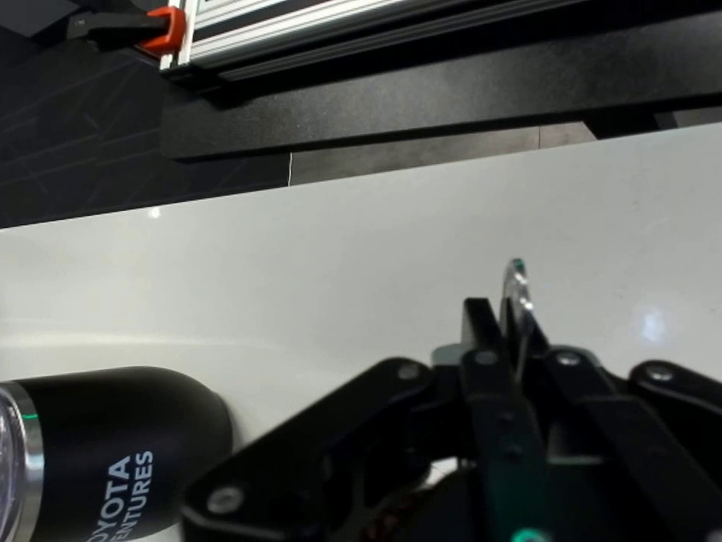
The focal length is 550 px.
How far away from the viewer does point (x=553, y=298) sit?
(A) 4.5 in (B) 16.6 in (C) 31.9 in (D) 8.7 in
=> (D) 8.7 in
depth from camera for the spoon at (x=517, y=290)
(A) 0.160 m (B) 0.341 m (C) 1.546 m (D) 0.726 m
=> (A) 0.160 m
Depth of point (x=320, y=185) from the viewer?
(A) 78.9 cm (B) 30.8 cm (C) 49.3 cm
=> (B) 30.8 cm
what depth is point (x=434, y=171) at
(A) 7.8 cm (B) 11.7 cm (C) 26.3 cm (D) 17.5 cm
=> (C) 26.3 cm
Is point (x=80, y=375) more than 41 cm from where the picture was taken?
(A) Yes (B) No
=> (B) No
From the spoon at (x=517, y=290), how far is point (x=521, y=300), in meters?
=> 0.005 m.
